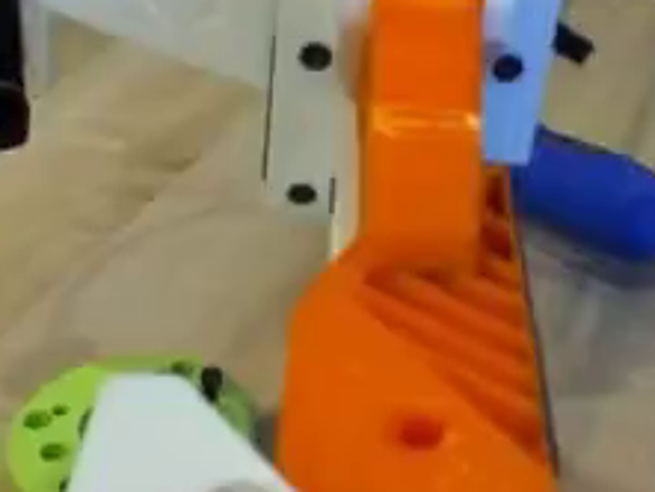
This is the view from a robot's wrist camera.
Measure how far the surface at <318, 25> and the holder seen at <57, 425> are from each other. A rough figure will do. Answer: 21cm
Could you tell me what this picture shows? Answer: It's a blurry close-up of a bright orange part with ridges and a hole, with pale plates, a blue rounded object and a green piece with holes around it, over a brownish surface.
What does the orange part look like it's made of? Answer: It looks like it's made of plastic.
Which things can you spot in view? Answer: Orange part, pale plates, blue rounded object, green piece with holes, white piece
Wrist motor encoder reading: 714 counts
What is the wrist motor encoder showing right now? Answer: 714 counts
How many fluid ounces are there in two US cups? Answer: Two US cups hold 16 US fluid ounces.
